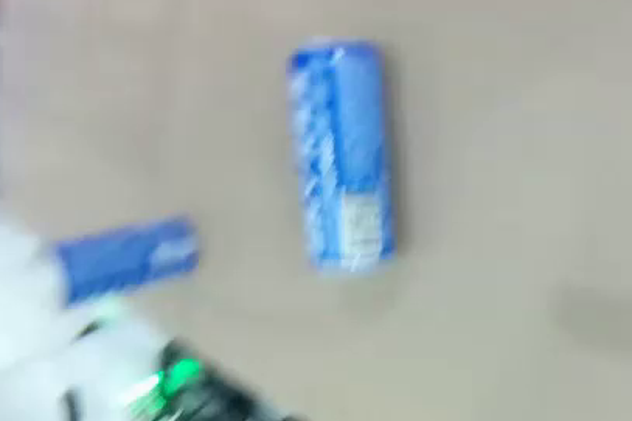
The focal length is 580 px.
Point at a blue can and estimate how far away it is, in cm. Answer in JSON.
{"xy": [336, 75], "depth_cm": 29.8}
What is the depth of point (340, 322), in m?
0.406
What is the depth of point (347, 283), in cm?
39.3
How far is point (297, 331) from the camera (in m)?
0.431
